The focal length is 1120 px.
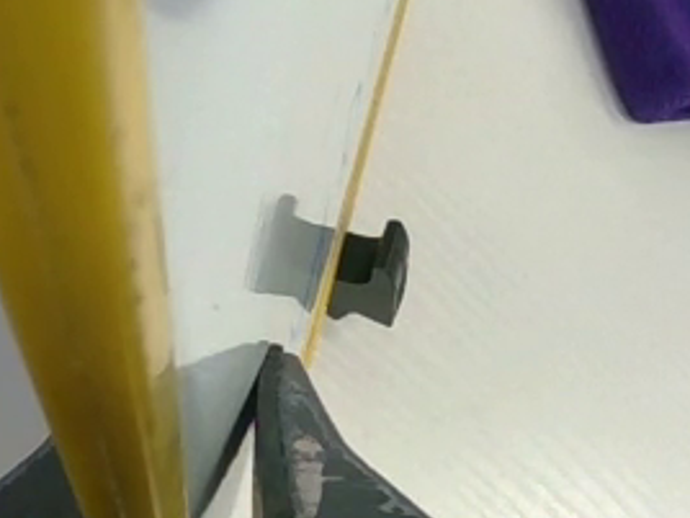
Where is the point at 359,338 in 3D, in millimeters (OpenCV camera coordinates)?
(2, 20, 286)

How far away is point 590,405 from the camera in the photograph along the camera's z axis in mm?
336

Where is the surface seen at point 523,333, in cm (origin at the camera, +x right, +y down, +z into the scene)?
(4.9, 2.1, 32.6)

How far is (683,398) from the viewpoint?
0.366 metres

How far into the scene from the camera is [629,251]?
1.209 ft

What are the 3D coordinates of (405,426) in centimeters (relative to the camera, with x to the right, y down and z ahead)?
(1.4, 4.3, 28.9)

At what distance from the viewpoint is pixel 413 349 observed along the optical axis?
297 mm

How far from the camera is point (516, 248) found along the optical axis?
33.4 centimetres

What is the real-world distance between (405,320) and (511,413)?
0.042 metres

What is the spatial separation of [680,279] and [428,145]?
0.367 ft

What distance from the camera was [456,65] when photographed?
0.340m

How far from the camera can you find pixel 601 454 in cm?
33.4

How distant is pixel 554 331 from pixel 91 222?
0.939 ft

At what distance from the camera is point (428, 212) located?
12.40 inches

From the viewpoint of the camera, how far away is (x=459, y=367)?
30.6 cm

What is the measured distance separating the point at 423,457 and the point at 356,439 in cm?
2.2
